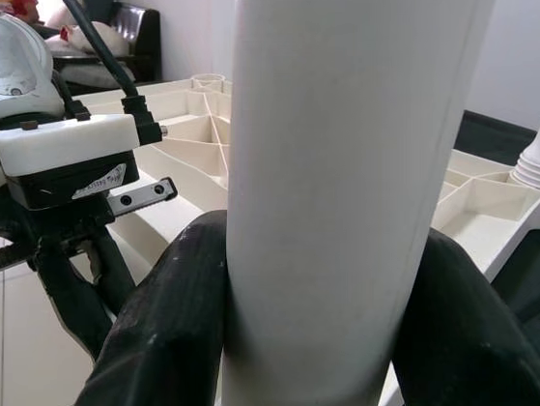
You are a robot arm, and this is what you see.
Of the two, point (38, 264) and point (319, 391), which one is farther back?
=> Point (38, 264)
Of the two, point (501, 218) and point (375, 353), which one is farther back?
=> Point (501, 218)
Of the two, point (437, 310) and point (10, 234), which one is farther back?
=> Point (10, 234)
